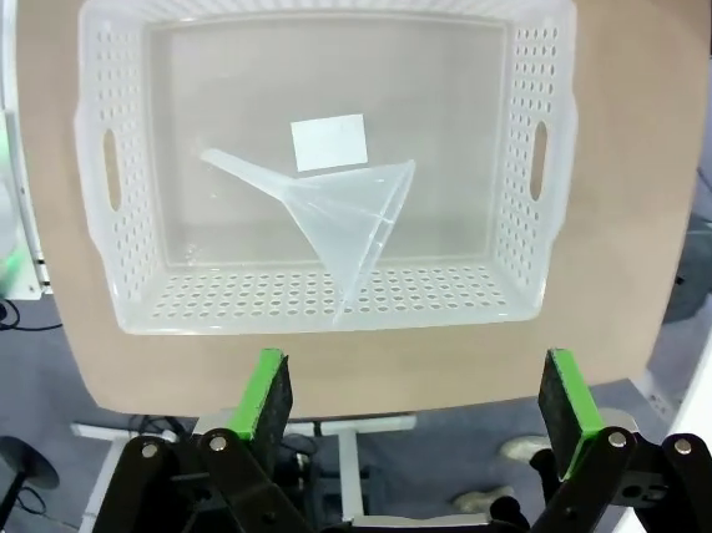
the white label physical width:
1.3 inches.
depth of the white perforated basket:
12.1 inches.
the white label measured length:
2.0 inches.
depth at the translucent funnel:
13.1 inches.
